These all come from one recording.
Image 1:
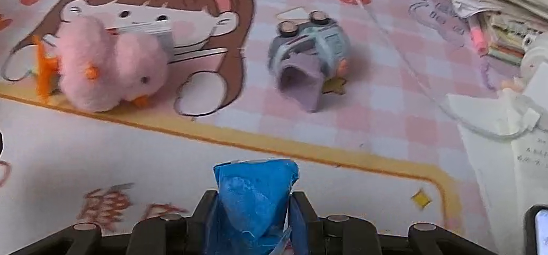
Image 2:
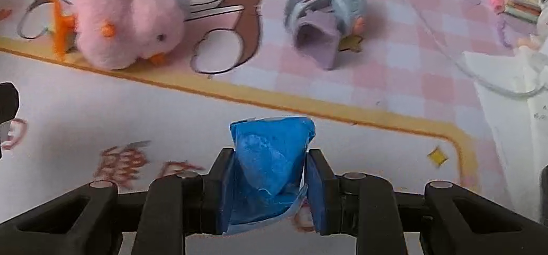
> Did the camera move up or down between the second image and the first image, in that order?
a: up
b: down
a: up
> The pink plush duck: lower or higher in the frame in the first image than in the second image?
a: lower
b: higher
a: lower
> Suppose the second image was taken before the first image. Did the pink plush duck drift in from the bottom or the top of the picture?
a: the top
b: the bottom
a: the top
